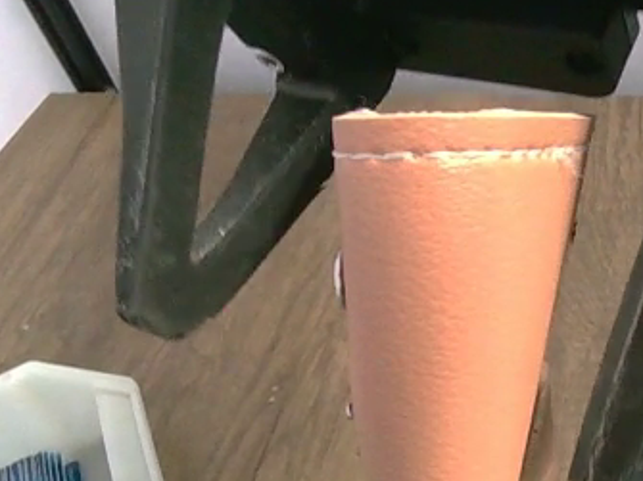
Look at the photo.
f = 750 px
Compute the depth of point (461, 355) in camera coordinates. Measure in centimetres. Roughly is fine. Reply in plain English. Relative to the camera, point (461, 355) sits at a depth of 7 centimetres.
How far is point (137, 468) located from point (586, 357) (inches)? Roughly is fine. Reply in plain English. The vector from point (137, 468) to point (586, 357) has a length of 11 inches.
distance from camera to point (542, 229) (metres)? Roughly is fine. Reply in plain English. The camera sees point (542, 229) at a depth of 0.07 metres.
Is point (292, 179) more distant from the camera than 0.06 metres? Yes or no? yes
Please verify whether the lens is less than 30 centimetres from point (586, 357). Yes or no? no
